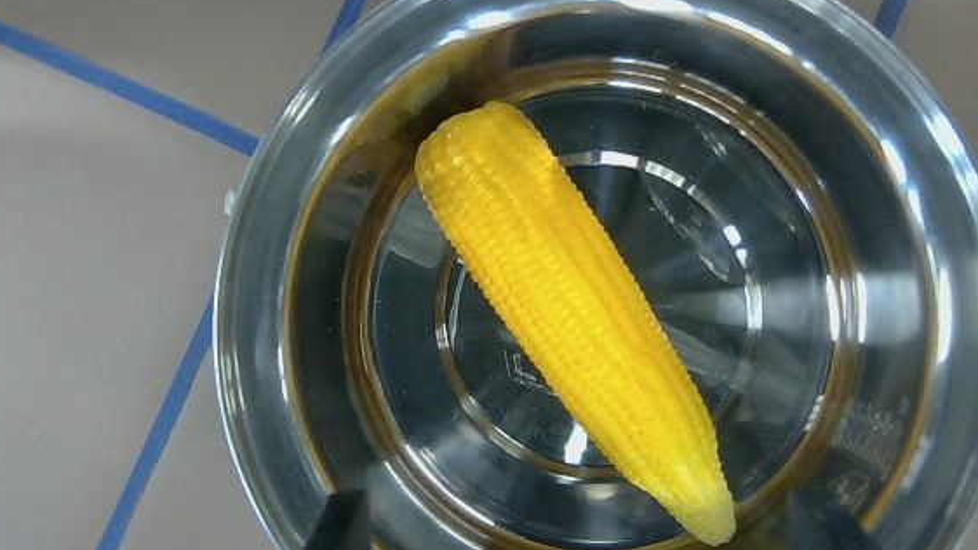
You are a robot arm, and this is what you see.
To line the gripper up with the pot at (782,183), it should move 9.0 cm to the right and 5.9 cm up.
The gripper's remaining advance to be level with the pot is 15.1 cm.
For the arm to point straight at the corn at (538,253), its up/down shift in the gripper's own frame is 3.6 cm up.
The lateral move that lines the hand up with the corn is 0.3 cm to the left.
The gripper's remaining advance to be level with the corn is 12.7 cm.
